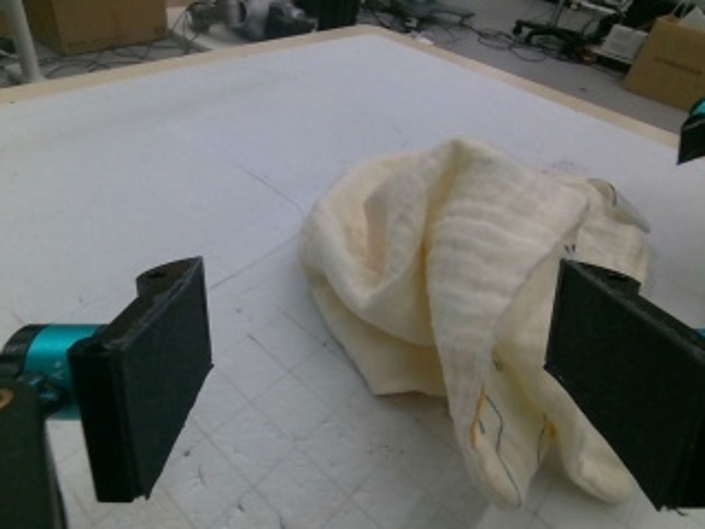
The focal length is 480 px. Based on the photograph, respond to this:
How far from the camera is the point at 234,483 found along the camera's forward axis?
0.491 feet

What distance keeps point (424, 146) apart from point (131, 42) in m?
2.307

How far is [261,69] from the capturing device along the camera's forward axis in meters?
0.424

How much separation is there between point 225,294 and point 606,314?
6.37 inches

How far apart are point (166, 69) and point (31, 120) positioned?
0.445ft

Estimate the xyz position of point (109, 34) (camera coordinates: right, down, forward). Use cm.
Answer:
(-108.4, -102.4, 207.0)

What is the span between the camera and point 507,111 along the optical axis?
433 mm

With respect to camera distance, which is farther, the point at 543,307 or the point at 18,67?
the point at 18,67

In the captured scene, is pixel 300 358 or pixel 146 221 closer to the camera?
pixel 300 358

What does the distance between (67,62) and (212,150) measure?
83.10 inches

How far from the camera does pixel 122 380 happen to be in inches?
2.52

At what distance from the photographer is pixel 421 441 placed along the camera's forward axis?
17.2 centimetres

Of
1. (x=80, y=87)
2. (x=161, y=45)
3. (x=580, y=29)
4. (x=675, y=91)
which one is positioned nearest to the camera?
(x=80, y=87)

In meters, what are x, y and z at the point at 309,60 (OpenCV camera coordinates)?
(-0.042, -0.198, 0.463)

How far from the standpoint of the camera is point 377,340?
0.625ft

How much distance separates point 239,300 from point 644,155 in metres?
0.367

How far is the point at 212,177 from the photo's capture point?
11.07 inches

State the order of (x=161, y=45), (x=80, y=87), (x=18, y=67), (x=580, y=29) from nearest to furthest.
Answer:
(x=80, y=87)
(x=18, y=67)
(x=161, y=45)
(x=580, y=29)

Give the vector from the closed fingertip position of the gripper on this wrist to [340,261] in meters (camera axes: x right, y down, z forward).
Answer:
(-0.010, -0.009, 0.074)

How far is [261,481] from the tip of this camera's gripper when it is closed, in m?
0.081

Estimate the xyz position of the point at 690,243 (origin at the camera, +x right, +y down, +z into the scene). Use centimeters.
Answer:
(21.1, -1.3, 30.6)

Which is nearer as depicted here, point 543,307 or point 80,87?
point 543,307

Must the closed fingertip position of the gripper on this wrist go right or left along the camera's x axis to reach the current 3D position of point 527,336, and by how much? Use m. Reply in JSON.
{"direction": "right", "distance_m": 0.051}

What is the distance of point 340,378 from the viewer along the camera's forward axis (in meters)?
0.187

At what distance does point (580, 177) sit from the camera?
346 mm

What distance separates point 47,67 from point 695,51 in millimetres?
3047

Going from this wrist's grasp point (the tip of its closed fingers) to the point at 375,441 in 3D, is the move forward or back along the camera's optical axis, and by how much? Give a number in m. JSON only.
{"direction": "forward", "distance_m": 0.055}
